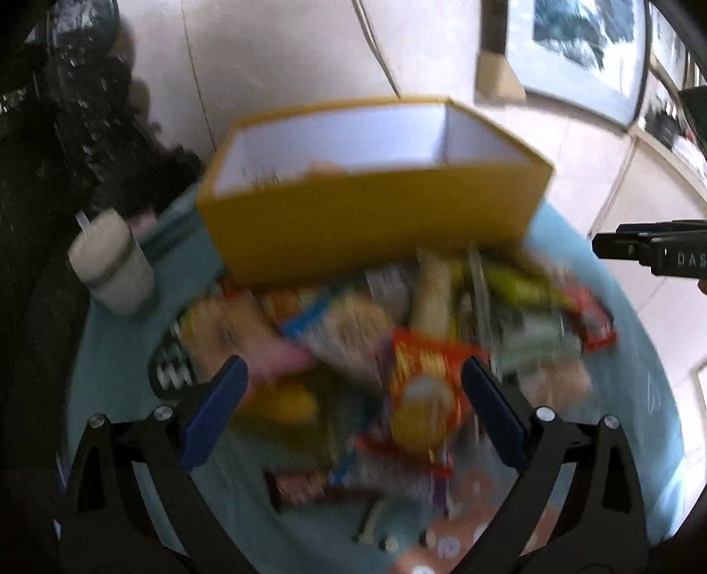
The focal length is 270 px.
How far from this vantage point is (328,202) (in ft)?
0.632

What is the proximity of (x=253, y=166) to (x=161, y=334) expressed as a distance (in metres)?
0.264

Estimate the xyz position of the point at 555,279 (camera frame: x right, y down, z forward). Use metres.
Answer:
(0.186, -0.001, 0.199)

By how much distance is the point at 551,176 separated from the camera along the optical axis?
0.662 feet

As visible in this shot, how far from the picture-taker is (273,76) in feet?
1.031

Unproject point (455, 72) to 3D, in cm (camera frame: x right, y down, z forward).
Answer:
(18.0, -36.5, 34.7)

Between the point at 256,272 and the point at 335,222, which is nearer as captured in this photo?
the point at 335,222

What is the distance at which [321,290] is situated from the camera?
244 mm

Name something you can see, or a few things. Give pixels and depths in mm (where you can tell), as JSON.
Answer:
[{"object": "red-and-yellow pack", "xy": [424, 398], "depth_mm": 137}, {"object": "white lidded cup", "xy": [111, 270]}, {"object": "yellow box", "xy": [371, 225], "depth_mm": 218}]

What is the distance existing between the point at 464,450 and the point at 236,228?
24.2cm

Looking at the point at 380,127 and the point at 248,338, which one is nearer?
the point at 248,338

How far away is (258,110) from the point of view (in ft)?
1.150

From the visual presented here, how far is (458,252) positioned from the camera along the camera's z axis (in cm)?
26.8

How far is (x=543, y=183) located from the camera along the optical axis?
20.8cm

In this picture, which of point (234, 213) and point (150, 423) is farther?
point (234, 213)

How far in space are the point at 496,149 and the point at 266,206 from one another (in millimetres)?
280

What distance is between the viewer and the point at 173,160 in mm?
298

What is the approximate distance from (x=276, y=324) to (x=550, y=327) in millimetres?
223
